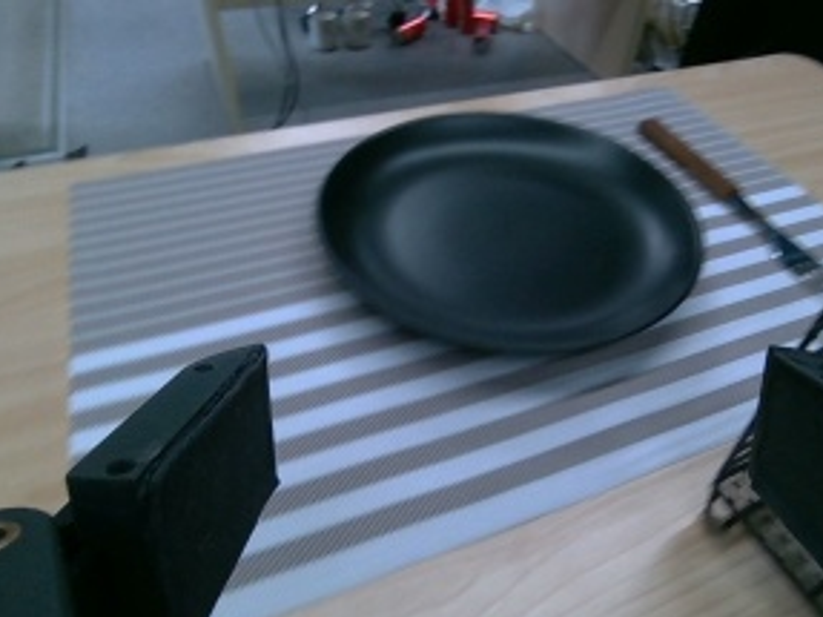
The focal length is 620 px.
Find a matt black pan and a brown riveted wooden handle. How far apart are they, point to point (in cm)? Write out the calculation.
Matt black pan: pixel (511, 236), depth ≈ 35.8 cm
Brown riveted wooden handle: pixel (655, 133), depth ≈ 44.5 cm
Difference in the image plane ≈ 14.2 cm
Depth difference = 44.5 − 35.8 = 8.7 cm
Distance = √(difference in the image plane² + depth difference²) = √(14.2² + 8.7²) = 16.7 cm
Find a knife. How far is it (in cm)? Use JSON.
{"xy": [795, 256], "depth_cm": 36.8}
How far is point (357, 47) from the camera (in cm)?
212.0
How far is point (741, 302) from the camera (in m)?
0.34
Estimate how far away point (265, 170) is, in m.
0.40
